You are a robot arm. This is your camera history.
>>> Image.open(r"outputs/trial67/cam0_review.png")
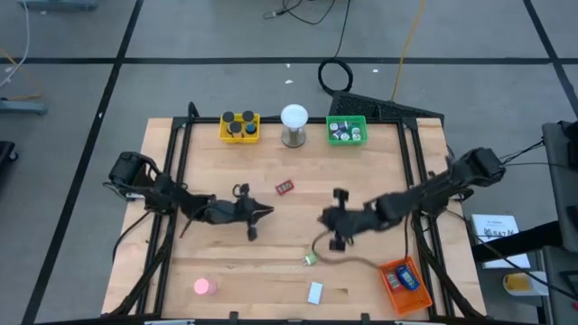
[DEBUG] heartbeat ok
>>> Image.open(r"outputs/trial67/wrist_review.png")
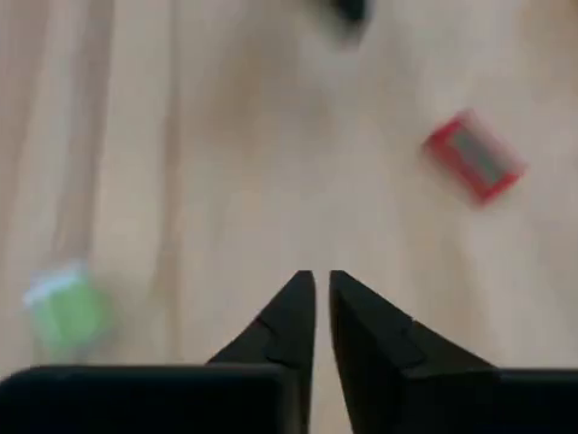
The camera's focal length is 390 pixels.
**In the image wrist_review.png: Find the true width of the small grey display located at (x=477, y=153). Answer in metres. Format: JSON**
{"estimate_m": 0.063}

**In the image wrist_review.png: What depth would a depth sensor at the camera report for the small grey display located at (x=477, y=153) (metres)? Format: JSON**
{"estimate_m": 0.281}

